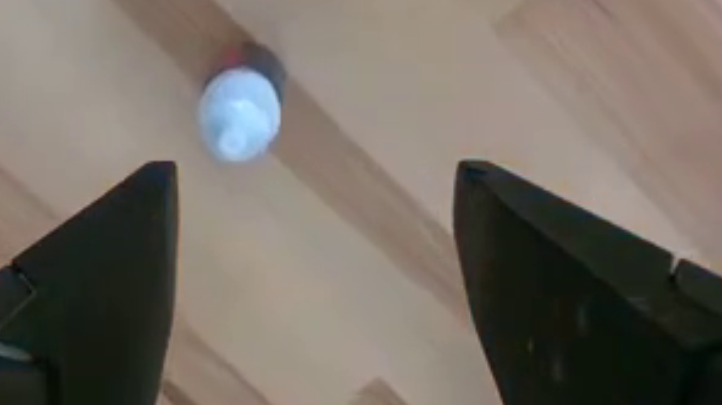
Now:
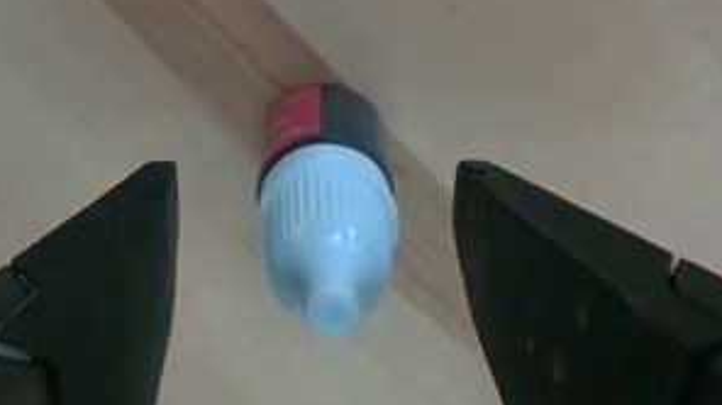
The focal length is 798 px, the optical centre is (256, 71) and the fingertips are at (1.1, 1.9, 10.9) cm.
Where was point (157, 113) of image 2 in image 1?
[141, 64]
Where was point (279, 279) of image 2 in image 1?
[202, 136]
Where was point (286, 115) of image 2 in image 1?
[220, 61]
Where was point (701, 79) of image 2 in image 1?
[478, 36]
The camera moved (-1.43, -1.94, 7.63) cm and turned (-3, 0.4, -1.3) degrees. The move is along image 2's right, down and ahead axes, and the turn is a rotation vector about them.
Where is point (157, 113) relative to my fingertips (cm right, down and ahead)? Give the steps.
Same point in image 1: (141, 64)
Lens distortion: small
Corrected for the turn = (141, 64) rotated by (3, -0.4, 1.3) degrees = (136, 19)
Parallax in y = 19 − 113 = -94 px
Pixels from centre = 19 − 71 = -52 px
Depth = (focal length × move down − pixels from centre × move ahead) ÷ parallax = (798 × (-1.94) − (-52) × 7.63) ÷ (-94) = (-1548.12 − (-396.76)) ÷ (-94) = -1151.36 ÷ (-94) = 12.2 cm
Right of the camera = (x − centre x) × depth ÷ focal length = (157 − 256) × 12.2 ÷ 798 = -1.5 cm
Down from the camera = (y − centre y) × depth ÷ focal length = (113 − 71) × 12.2 ÷ 798 = 0.6 cm
From the fingertips = (right, down, depth) − fingertips = (-1.5, 0.6, 12.2) − (1.1, 1.9, 10.9) = (-2.6, -1.3, 1.3) cm
If I closed now, would that point be between the fingertips? no
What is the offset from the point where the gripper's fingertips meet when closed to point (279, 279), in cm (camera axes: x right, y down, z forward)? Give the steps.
Same point in image 1: (202, 136)
Lens distortion: small
Corrected for the turn = (202, 136) rotated by (3, -0.4, 1.3) degrees = (196, 93)
Parallax in y = 93 − 279 = -186 px
Pixels from centre = 93 − 71 = 22 px
Depth = (focal length × move down − pixels from centre × move ahead) ÷ parallax = (798 × (-1.94) − 22 × 7.63) ÷ (-186) = (-1548.12 − 167.86) ÷ (-186) = -1715.98 ÷ (-186) = 9.2 cm
Right of the camera = (x − centre x) × depth ÷ focal length = (279 − 256) × 9.2 ÷ 798 = 0.3 cm
Down from the camera = (y − centre y) × depth ÷ focal length = (279 − 71) × 9.2 ÷ 798 = 2.4 cm
From the fingertips = (right, down, depth) − fingertips = (0.3, 2.4, 9.2) − (1.1, 1.9, 10.9) = (-0.8, 0.5, -1.7) cm
If I closed now, would that point be between the fingertips? yes
